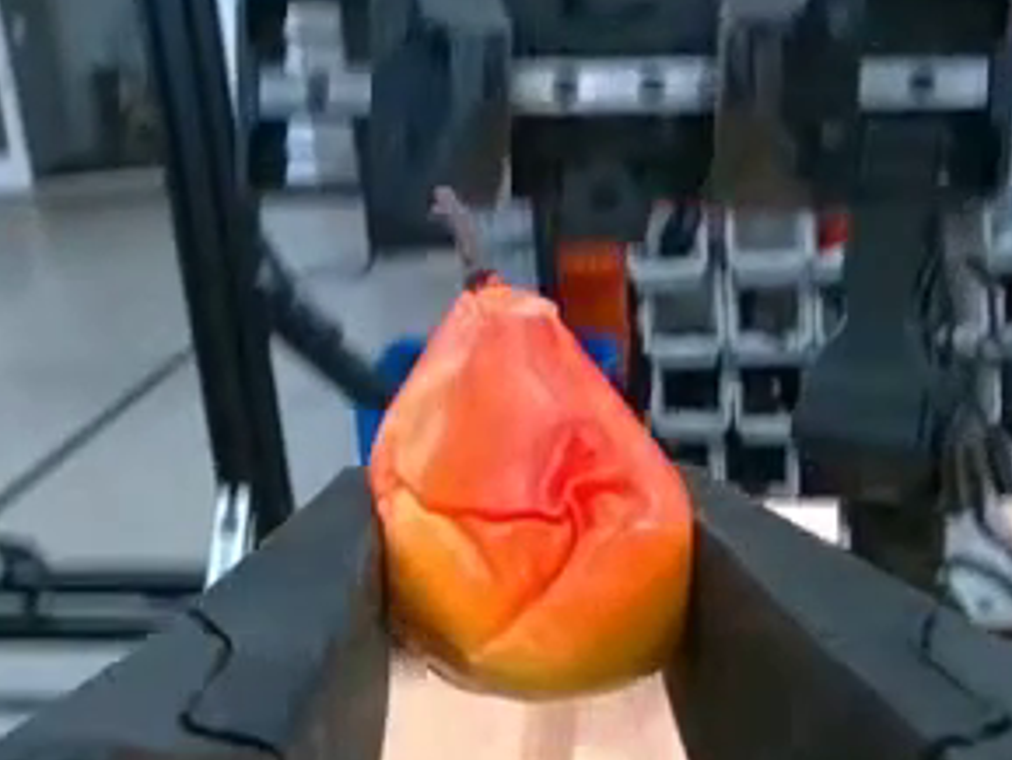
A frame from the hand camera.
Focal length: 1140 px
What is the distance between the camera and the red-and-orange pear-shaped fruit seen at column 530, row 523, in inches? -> 3.6 in.
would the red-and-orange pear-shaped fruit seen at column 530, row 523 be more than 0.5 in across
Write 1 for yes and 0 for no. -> 1
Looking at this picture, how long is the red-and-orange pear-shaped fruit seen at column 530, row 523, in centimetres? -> 3.6 cm.
